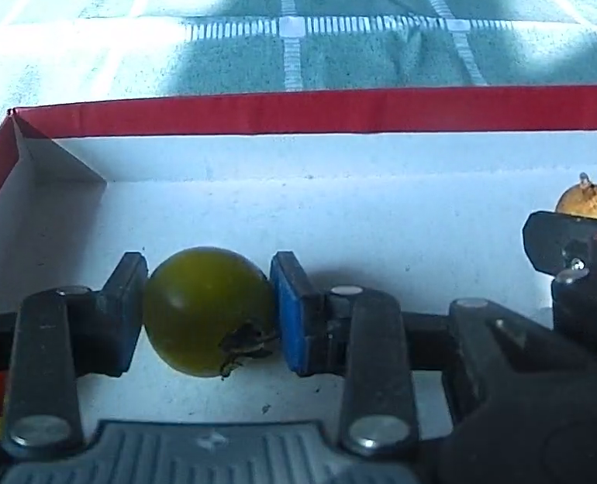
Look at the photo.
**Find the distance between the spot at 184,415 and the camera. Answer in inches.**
~5.9in

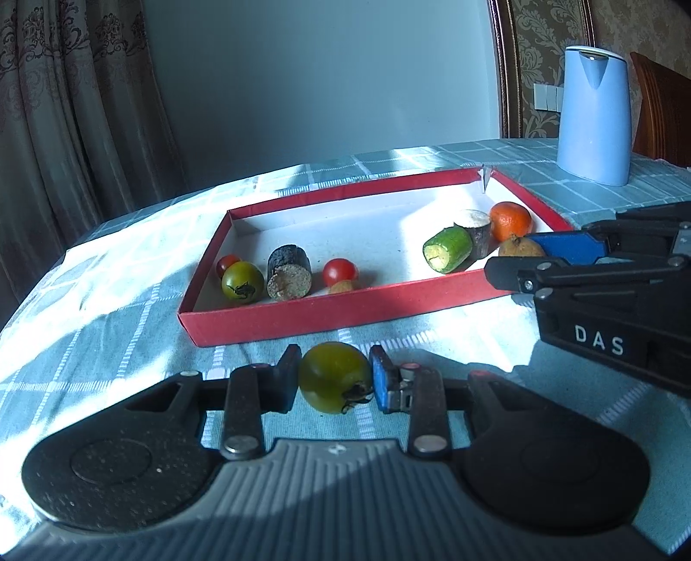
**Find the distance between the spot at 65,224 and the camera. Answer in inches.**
~24.9in

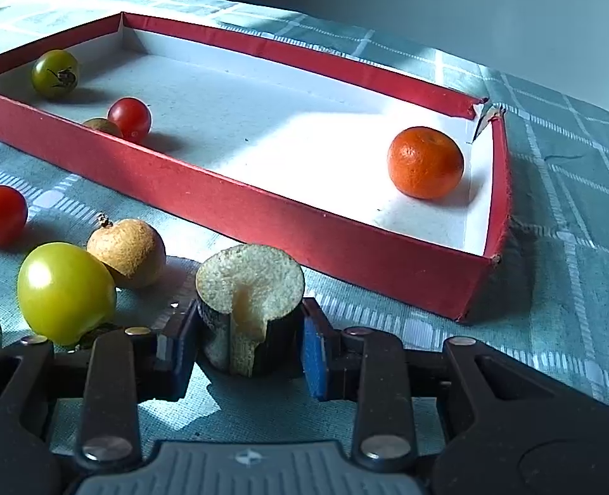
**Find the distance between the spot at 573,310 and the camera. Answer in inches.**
~8.4in

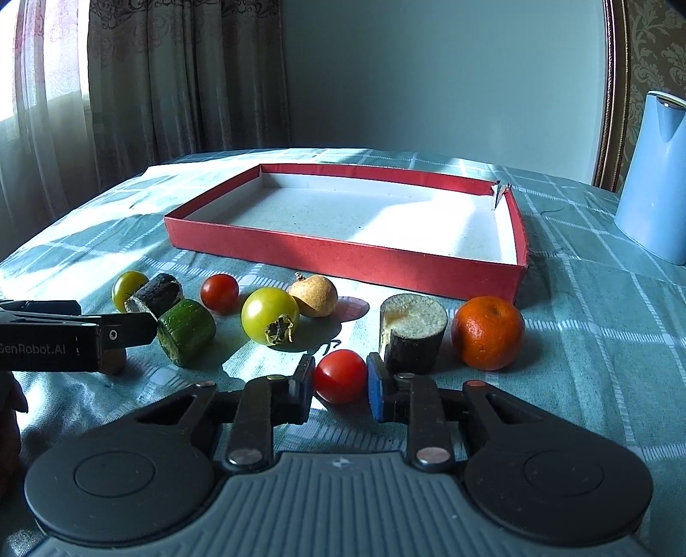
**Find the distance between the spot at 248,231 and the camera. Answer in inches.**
~9.5in

